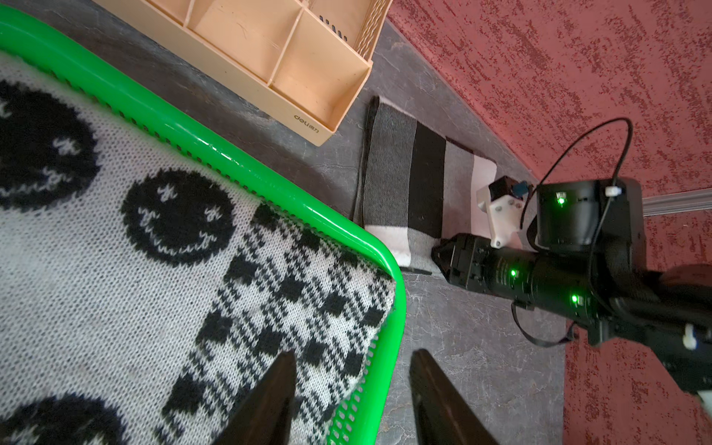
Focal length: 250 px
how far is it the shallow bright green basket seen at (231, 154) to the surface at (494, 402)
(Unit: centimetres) 56.6 centimetres
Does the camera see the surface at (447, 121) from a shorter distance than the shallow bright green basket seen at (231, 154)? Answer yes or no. no
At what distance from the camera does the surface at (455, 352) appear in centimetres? 42.0 centimetres
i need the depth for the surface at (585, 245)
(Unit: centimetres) 22.0 centimetres
